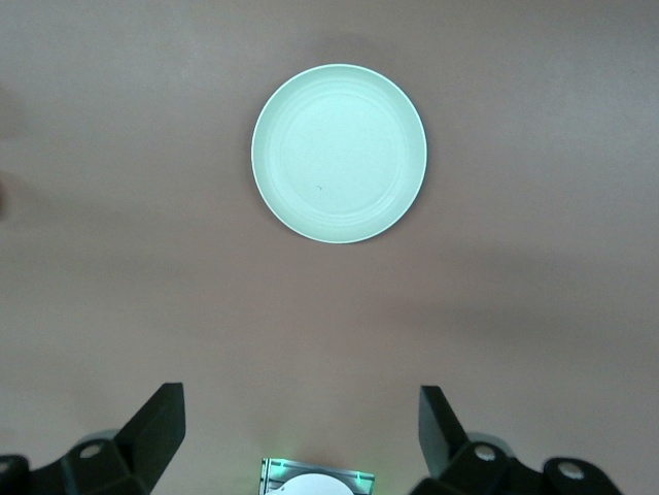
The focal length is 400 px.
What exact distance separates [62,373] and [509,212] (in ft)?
2.449

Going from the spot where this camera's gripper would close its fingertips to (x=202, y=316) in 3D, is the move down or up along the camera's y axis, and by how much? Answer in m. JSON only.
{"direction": "down", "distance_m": 0.043}

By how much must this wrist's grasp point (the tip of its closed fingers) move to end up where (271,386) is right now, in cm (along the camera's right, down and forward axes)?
(-8.7, 16.1, 47.6)

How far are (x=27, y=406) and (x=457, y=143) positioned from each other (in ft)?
2.679

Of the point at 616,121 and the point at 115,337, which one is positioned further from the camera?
the point at 115,337

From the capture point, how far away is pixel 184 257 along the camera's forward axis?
0.587 meters

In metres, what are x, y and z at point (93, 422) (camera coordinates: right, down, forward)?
(-0.413, 0.299, 0.682)

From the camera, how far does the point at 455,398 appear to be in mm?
628

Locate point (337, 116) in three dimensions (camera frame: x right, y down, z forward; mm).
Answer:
(7, -173, 518)

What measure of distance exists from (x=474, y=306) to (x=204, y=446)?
507 mm

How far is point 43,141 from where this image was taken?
55.2cm

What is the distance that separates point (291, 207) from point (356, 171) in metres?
0.101

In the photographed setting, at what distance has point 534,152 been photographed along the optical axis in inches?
20.44

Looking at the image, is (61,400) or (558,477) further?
(61,400)

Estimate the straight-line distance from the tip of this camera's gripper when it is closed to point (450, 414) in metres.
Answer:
0.062

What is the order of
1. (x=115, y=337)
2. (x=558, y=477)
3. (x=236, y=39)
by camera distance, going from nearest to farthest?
(x=558, y=477)
(x=236, y=39)
(x=115, y=337)

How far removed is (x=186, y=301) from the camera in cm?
60.7

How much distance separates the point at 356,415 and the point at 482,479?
592 millimetres

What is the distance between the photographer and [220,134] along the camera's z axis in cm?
53.6

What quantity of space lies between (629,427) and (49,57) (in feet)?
3.288

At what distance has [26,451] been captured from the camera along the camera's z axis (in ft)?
2.316

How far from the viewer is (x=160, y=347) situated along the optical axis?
2.076 feet

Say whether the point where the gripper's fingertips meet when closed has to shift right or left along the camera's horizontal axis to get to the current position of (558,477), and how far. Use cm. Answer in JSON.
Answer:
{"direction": "right", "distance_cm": 6.4}

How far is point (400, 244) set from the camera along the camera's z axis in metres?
0.565

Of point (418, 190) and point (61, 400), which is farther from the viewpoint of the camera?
point (61, 400)

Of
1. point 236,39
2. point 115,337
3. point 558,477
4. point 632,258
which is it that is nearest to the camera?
point 558,477

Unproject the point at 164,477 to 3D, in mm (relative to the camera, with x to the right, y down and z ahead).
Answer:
(-300, 408, 705)
